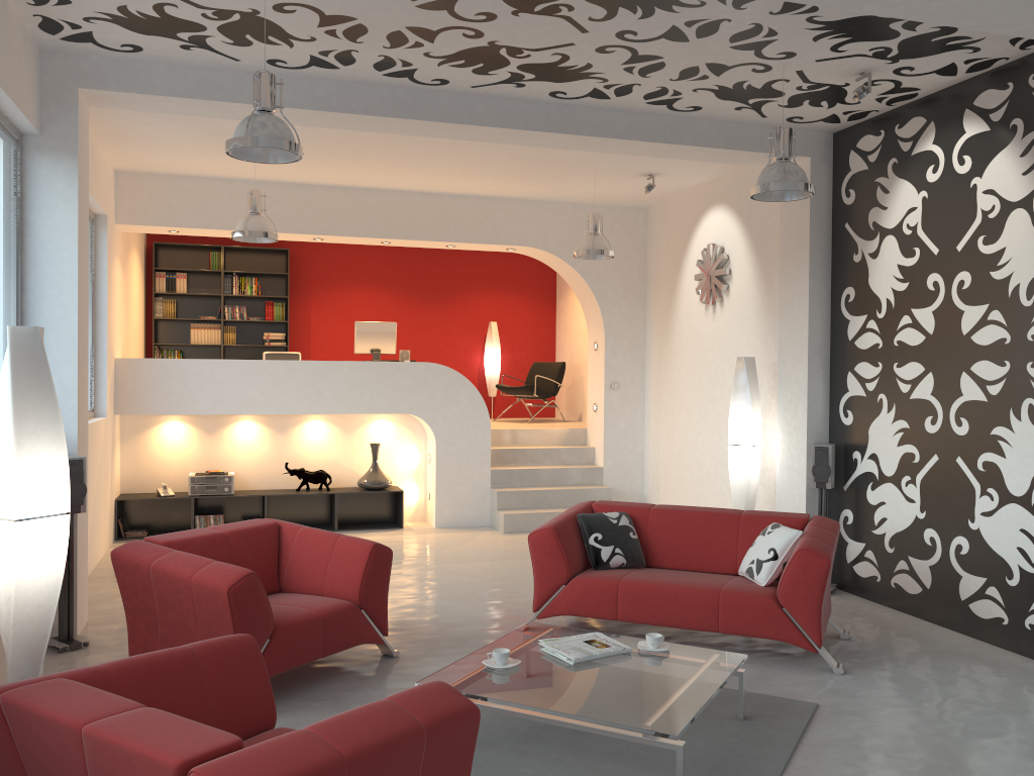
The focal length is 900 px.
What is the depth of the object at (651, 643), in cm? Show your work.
Endpoints: (637, 644), (669, 644)
True size ≈ 15.4 cm
Apparent size = 669 - 637 = 32 px
Depth = focal length · true size / apparent size = 900 · 15.4 / 32 = 433.1 cm
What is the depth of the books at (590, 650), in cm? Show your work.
Endpoints: (543, 652), (622, 643)
True size ≈ 38.2 cm
Apparent size = √((622 - 543)² + (652 - 643)²) = 80 px
Depth = focal length · true size / apparent size = 900 · 38.2 / 80 = 429.8 cm
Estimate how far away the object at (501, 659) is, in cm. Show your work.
Endpoints: (485, 667), (519, 659)
True size ≈ 15.6 cm
Apparent size = √((519 - 485)² + (667 - 659)²) = 35 px
Depth = focal length · true size / apparent size = 900 · 15.6 / 35 = 401.1 cm
